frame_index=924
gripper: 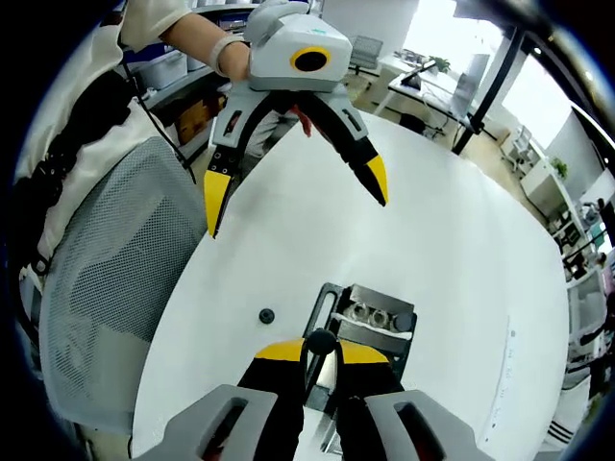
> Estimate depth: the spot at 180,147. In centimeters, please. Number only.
114.1
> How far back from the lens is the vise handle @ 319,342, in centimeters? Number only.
11.6
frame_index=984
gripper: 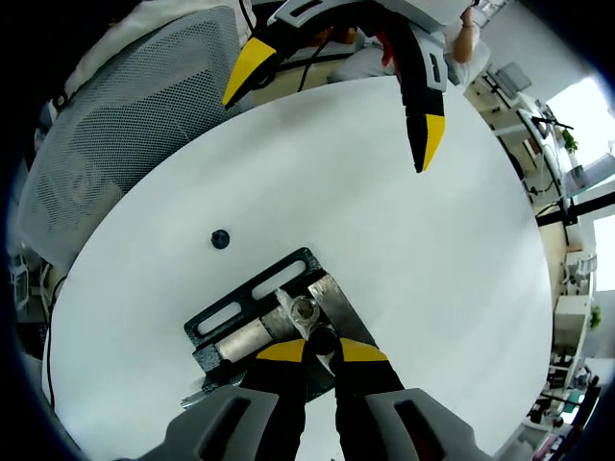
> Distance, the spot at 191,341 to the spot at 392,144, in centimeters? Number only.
32.3
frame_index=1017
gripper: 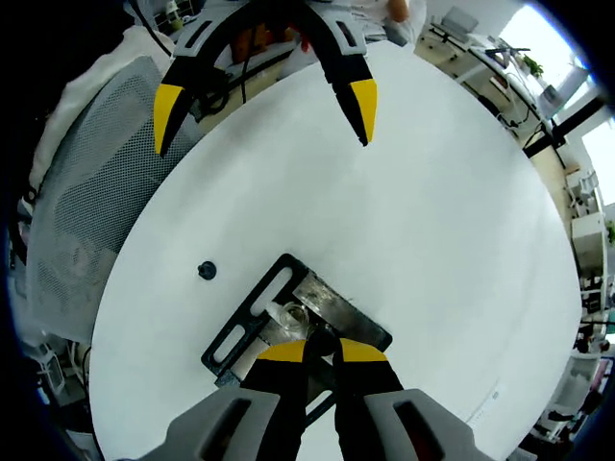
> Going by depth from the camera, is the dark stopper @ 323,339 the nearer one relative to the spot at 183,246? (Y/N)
Y.
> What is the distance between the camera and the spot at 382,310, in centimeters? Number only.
18.7
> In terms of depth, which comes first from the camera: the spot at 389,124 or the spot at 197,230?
spot at 197,230
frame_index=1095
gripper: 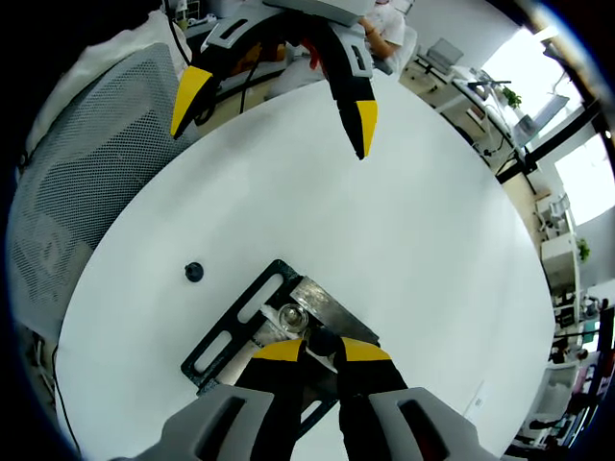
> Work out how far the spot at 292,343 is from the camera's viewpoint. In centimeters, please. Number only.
9.9
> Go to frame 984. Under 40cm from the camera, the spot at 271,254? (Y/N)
Y.
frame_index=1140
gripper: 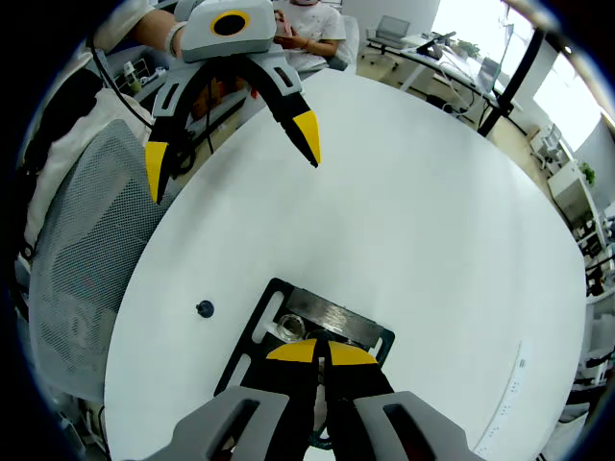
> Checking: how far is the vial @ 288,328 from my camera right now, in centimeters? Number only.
14.4
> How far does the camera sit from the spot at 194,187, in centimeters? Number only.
23.9
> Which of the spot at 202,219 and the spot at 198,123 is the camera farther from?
spot at 198,123
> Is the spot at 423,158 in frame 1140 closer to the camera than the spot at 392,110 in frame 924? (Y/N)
Y.
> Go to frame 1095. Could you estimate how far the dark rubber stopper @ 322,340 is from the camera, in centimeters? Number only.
11.6
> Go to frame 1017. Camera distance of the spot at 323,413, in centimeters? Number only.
16.0
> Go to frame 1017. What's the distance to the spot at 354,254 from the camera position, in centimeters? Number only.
19.4
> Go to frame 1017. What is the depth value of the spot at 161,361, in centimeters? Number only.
16.3
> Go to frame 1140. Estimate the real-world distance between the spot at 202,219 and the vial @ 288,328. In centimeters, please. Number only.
17.2
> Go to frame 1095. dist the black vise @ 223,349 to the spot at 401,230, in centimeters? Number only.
23.2
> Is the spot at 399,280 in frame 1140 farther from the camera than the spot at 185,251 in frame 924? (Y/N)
N.
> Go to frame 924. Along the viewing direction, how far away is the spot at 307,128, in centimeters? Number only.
21.5
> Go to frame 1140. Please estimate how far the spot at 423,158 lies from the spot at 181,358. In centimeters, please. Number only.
43.2
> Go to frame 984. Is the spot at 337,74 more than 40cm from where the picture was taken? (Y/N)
Y.
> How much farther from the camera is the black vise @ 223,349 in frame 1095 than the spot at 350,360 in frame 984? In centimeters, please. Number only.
7.5
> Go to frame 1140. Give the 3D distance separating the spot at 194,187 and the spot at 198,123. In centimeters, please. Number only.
136.3
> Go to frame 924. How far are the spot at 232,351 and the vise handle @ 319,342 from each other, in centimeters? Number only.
15.1
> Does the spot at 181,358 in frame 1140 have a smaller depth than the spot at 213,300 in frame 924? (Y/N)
Y.
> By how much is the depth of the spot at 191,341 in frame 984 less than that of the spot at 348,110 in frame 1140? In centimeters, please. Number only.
15.0
